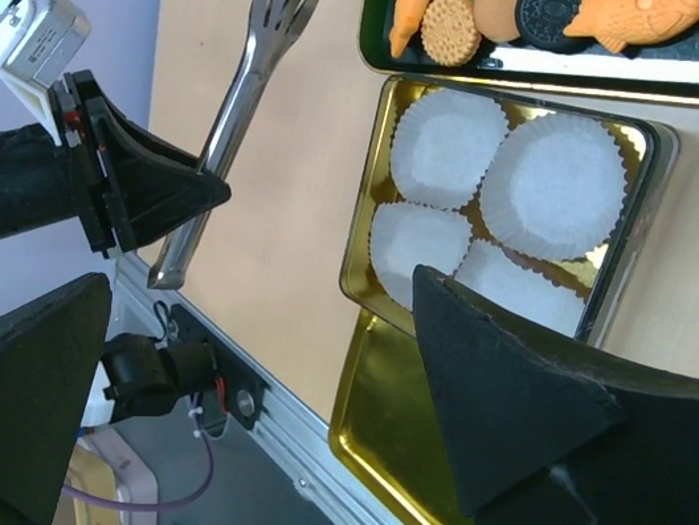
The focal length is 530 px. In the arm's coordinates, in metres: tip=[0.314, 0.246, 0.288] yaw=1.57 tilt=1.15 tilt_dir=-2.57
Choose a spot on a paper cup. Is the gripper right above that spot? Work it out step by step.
Paper cup: at (450, 133)
Spot straight below the gripper: (588, 242)
Offset right in the picture ~ -0.095 m
Offset up in the picture ~ 0.075 m
Picture right, in the arm's axes = (cos(yaw), sin(yaw)) = (cos(1.57), sin(1.57)) = (0.001, 1.000)
Picture up, in the arm's axes = (-sin(yaw), cos(yaw)) = (-1.000, 0.001)
Move = offset right * picture right + offset up * picture up = -0.095 * (0.001, 1.000) + 0.075 * (-1.000, 0.001) = (-0.075, -0.095) m
Goal = tip + move = (0.314, 0.246) + (-0.075, -0.095) = (0.239, 0.151) m
Distance to move = sqrt((-0.075)**2 + (-0.095)**2) = 0.121 m
Lined up (within 0.02 m)? 0.121 >= 0.02, so no
